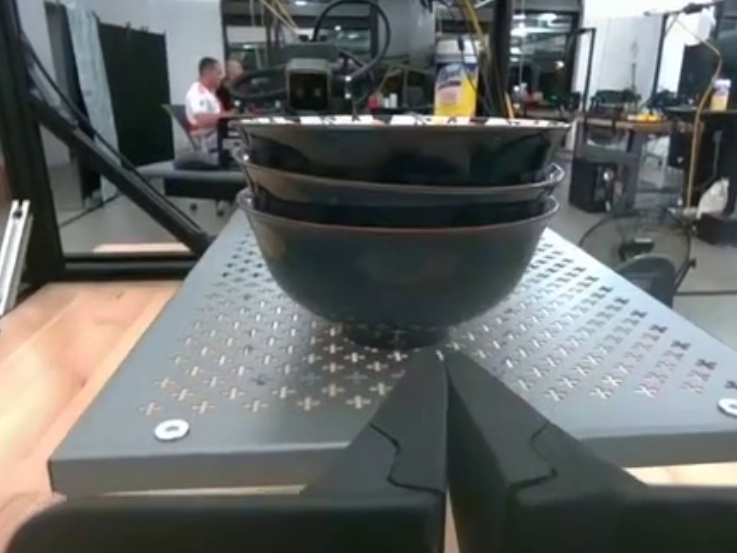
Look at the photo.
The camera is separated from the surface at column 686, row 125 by 4.373 m.
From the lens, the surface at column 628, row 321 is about 0.236 m away.
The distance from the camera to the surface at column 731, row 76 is 4.570 m.
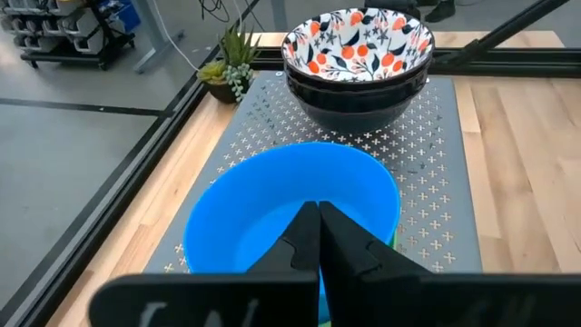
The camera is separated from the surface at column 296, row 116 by 0.314 m.
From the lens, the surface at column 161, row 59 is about 2.897 m away.
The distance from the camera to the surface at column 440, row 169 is 0.245 m.
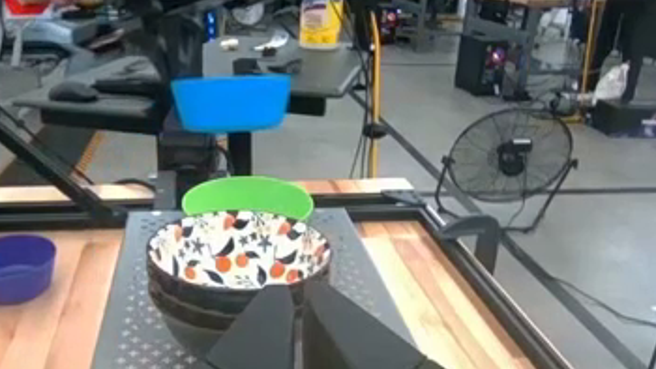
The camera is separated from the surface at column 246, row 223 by 0.441 m.
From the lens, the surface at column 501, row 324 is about 0.755 m away.
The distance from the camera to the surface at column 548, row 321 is 2.328 m.
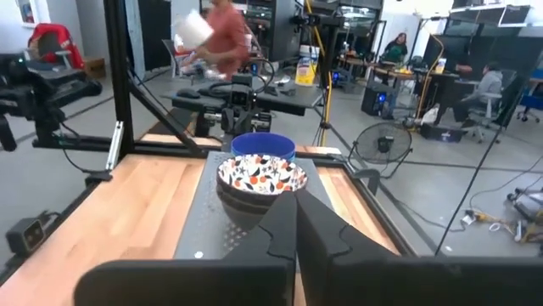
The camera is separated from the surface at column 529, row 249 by 2.043 m.
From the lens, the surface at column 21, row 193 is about 1.954 m away.
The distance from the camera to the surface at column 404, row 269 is 0.038 m.
